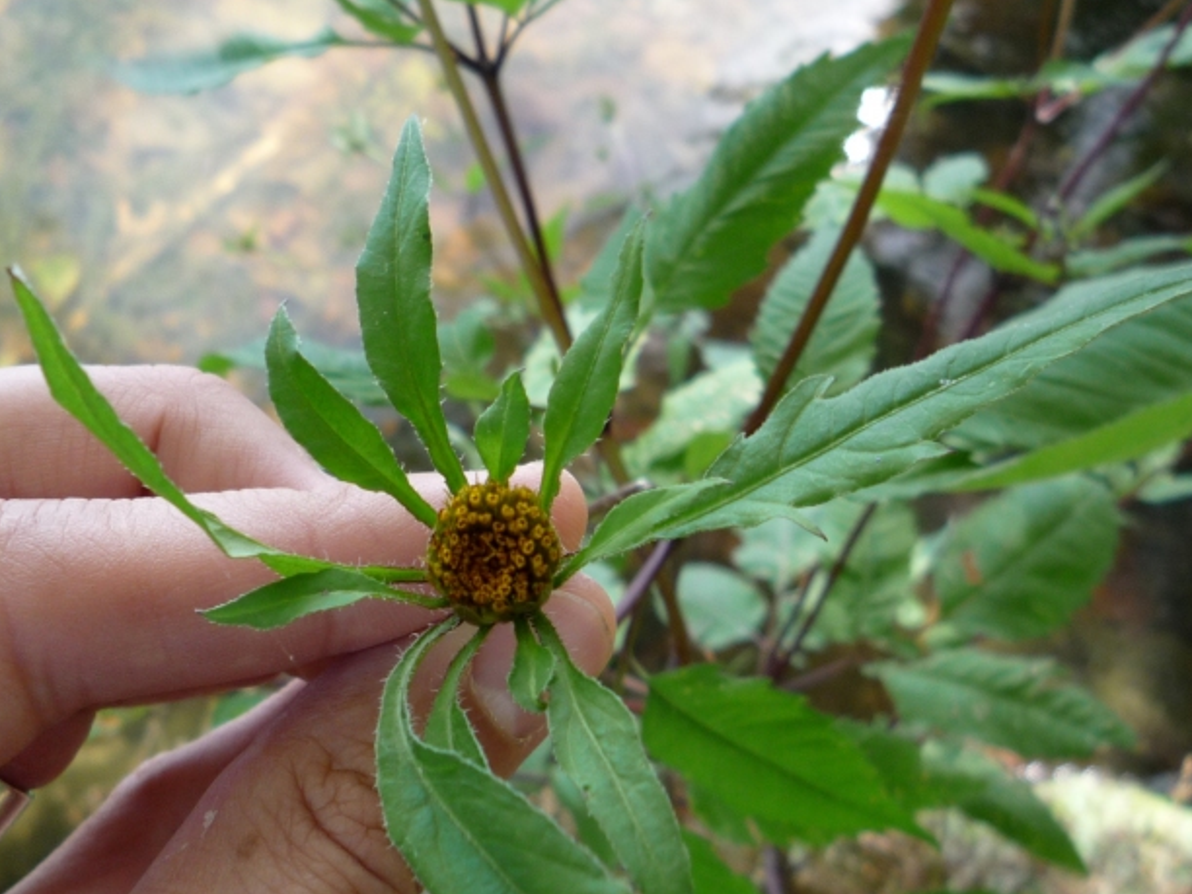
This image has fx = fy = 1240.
estimated width of the yellow disc floret ... 1.2 centimetres
longest extent of the green foliage at [406, 302] ... 3.0 centimetres
line length the yellow disc floret at [493, 552] to the green foliage at [406, 302] ... 2.2 centimetres
